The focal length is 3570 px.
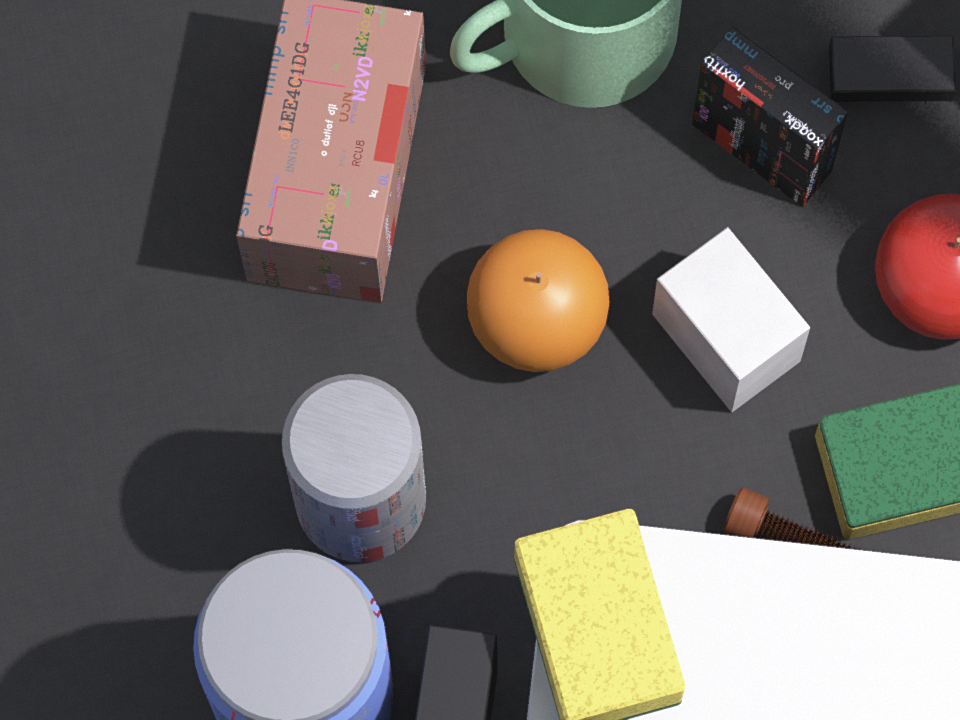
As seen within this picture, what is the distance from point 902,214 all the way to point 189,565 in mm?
400

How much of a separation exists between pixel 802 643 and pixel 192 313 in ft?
1.215

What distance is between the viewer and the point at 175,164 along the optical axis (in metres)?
1.855

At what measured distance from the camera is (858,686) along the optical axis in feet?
5.504

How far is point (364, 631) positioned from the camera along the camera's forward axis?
1.638 meters

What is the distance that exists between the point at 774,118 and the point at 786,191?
8.5 cm

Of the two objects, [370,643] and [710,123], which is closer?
[370,643]

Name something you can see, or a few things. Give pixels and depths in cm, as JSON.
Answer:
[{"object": "box", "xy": [332, 147], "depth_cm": 177.6}, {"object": "mug", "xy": [575, 50], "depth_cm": 178.6}]

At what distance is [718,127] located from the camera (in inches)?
72.18

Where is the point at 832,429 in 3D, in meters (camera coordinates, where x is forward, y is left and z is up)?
(1.780, -0.176, -0.035)

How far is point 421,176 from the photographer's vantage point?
1.852 metres

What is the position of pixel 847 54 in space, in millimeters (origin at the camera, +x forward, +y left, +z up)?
(1852, -191, 159)

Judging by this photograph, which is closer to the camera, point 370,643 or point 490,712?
point 370,643

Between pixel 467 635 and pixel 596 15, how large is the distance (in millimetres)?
369

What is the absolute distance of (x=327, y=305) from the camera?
1.833 m

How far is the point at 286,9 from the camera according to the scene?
1.796 m

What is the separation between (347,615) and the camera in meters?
1.640
